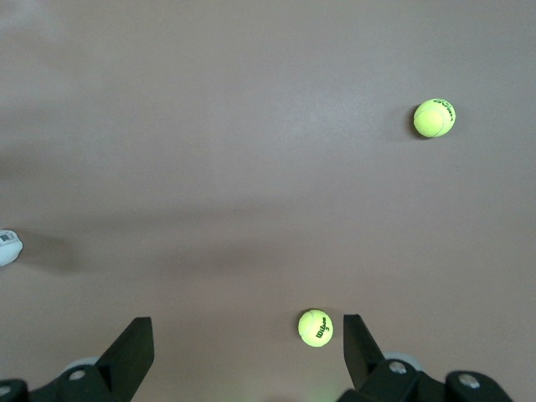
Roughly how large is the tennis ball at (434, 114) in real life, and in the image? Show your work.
Actual span ≈ 6.5 cm
Edge pixels: (434, 99), (434, 136)
Span in the image = 136 − 99 = 37 px
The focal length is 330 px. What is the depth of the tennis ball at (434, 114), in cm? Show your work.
Depth = focal length × actual span / span in the image = 330 × 6.5 / 37 = 58.0 cm
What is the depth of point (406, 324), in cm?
67.6
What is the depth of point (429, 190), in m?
0.631
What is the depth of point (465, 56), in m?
0.590
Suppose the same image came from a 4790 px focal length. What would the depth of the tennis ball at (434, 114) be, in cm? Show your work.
Depth = focal length × actual span / span in the image = 4790 × 6.5 / 37 = 841.5 cm
